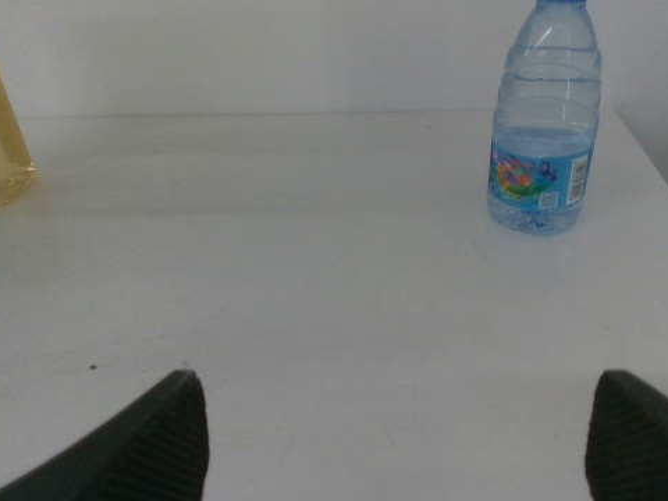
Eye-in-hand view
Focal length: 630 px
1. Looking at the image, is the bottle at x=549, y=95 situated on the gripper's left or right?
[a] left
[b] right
[b]
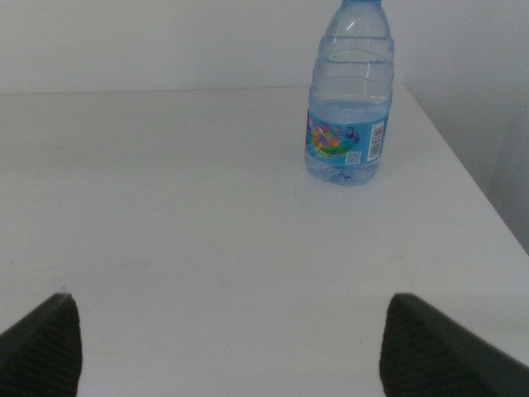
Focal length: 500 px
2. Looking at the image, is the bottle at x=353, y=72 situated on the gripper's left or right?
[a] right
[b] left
[a]
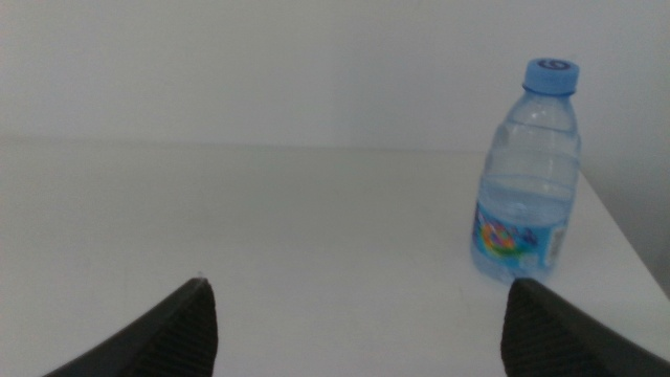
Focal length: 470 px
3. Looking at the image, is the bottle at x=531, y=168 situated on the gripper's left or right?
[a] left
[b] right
[b]
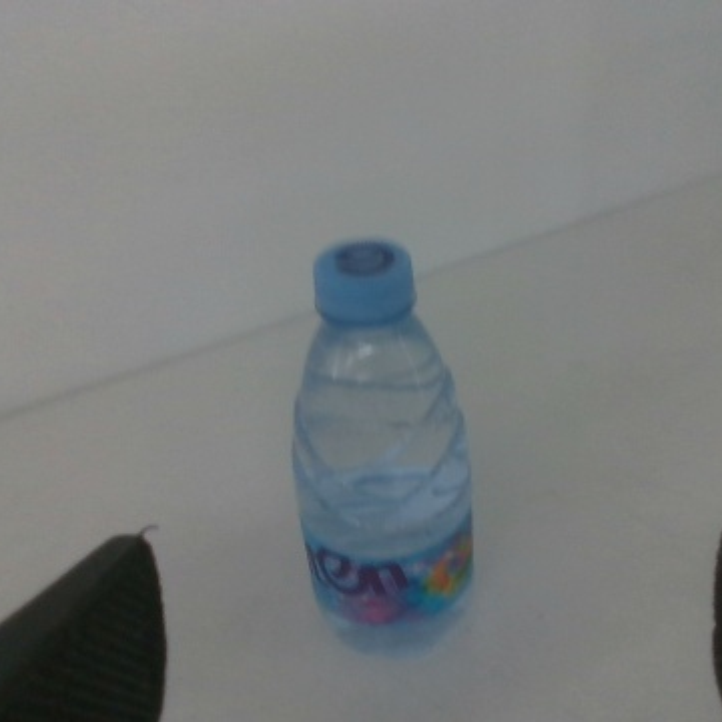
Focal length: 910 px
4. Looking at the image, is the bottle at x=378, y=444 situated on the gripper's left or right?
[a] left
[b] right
[a]
